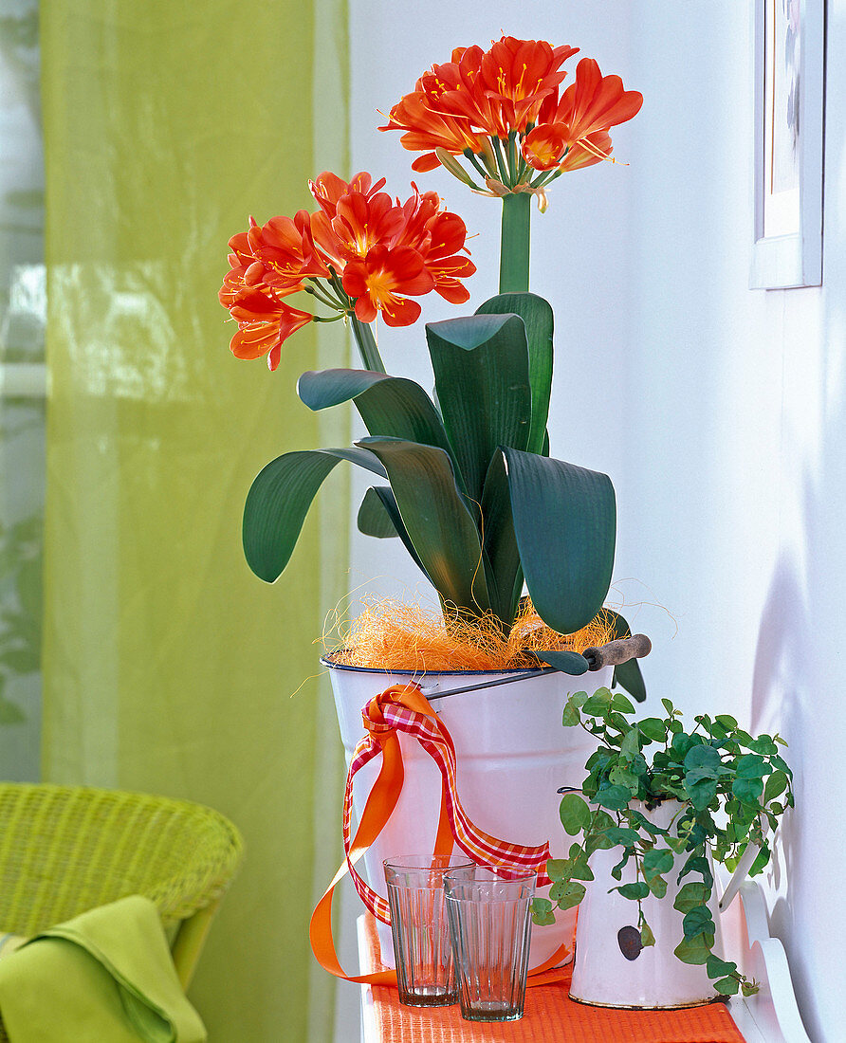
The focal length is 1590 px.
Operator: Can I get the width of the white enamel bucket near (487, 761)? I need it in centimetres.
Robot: 25.5 centimetres
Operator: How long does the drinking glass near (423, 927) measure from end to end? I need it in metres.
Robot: 0.122 metres
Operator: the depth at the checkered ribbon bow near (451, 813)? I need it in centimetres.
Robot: 130.7 centimetres
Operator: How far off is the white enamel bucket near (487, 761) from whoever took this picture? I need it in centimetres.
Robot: 132.8 centimetres
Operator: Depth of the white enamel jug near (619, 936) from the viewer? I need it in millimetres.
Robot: 1270 millimetres
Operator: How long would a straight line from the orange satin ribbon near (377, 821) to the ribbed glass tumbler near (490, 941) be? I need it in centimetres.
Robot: 14.9 centimetres
